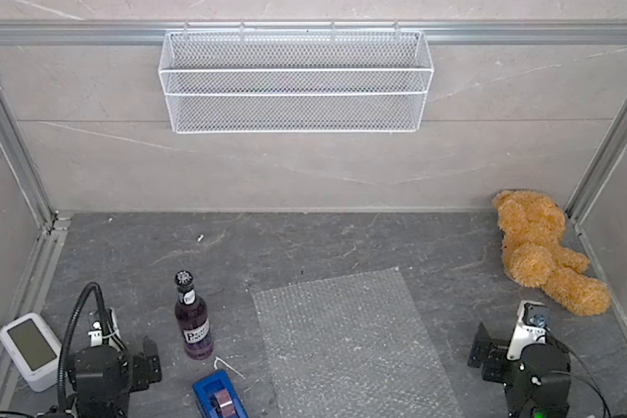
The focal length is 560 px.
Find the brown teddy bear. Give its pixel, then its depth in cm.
(537, 259), 94.9 cm
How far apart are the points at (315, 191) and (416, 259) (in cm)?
26.5
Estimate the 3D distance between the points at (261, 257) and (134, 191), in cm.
32.3
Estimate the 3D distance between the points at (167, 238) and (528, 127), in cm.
77.3
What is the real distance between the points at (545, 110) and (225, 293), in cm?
71.8
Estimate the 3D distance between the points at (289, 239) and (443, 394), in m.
0.449
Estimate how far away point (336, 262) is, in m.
1.147
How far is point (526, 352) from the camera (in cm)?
74.7
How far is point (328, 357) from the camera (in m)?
0.995
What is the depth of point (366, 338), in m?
1.027
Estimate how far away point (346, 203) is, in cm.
125.2
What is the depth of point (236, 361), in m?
1.005
